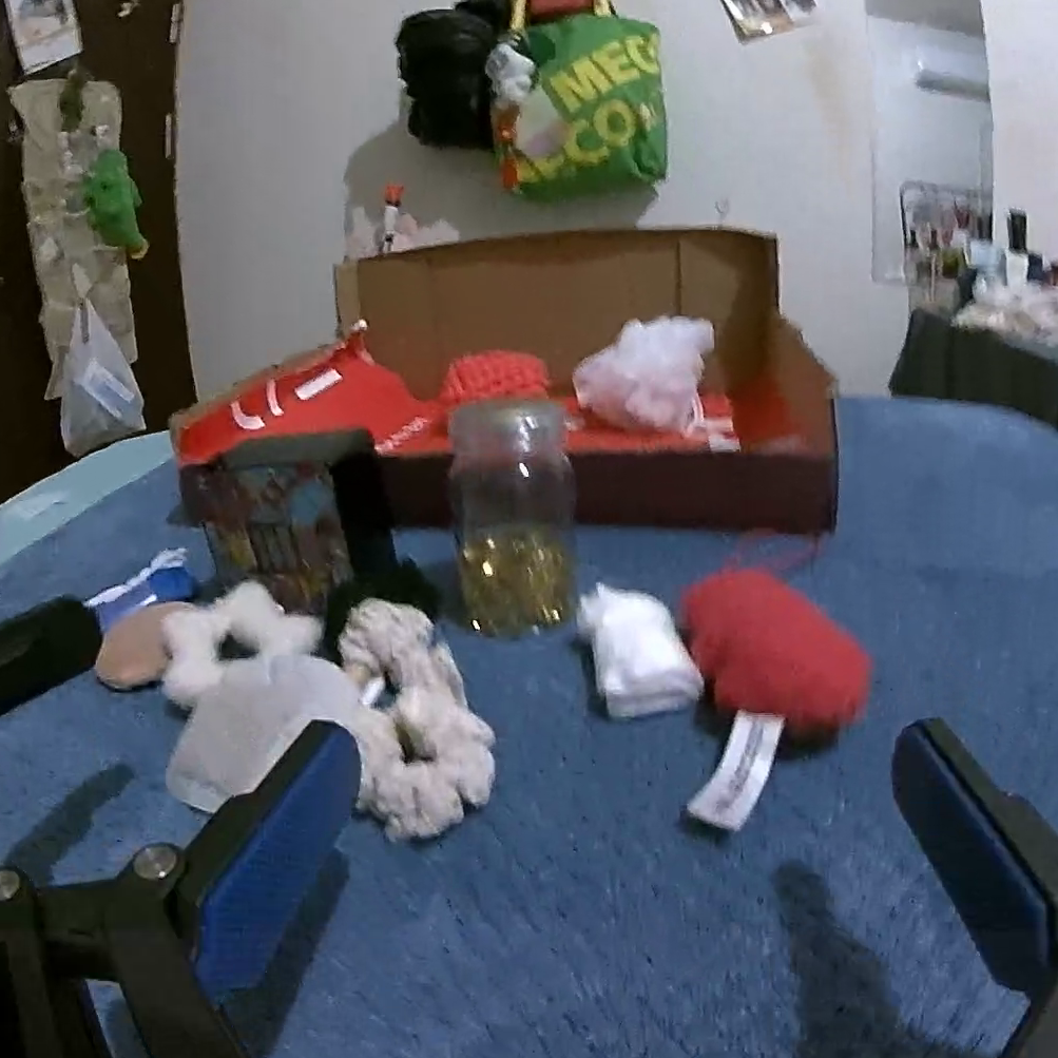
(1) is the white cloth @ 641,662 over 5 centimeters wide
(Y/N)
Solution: N
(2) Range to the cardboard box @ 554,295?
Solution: 49.7 centimeters
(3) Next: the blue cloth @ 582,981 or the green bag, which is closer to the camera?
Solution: the blue cloth
